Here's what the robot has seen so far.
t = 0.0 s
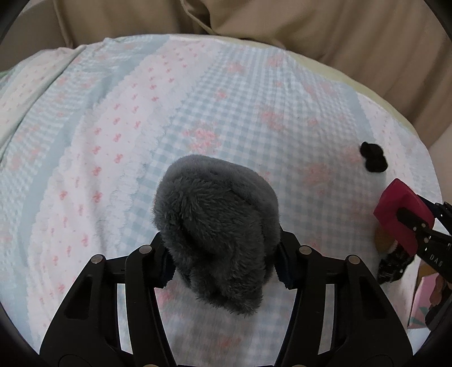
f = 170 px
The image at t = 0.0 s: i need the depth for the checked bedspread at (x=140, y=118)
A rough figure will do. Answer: 8 inches
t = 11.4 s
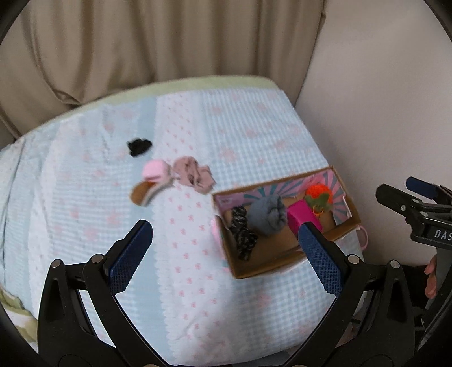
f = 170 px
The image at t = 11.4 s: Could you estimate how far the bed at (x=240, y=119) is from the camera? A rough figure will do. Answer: 22 inches
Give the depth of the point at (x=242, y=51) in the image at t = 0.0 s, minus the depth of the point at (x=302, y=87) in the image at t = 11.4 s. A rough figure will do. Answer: -17 inches
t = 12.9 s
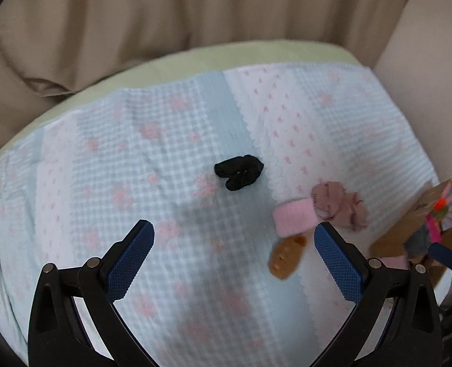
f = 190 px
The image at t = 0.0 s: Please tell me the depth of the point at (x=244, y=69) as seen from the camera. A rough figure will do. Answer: 11 inches
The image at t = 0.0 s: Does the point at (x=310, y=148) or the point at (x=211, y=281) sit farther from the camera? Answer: the point at (x=310, y=148)
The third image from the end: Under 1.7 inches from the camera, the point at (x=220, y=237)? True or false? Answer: false
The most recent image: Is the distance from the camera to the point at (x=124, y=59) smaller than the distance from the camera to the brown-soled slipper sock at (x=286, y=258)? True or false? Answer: false
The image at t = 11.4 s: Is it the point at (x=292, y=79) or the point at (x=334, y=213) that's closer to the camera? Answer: the point at (x=334, y=213)
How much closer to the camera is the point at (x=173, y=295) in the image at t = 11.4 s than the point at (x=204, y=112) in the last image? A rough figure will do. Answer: 7 inches
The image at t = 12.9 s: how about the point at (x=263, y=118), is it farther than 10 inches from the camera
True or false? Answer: true
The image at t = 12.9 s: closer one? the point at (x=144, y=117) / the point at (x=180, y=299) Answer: the point at (x=180, y=299)
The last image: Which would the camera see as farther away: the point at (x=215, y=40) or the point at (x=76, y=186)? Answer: the point at (x=215, y=40)
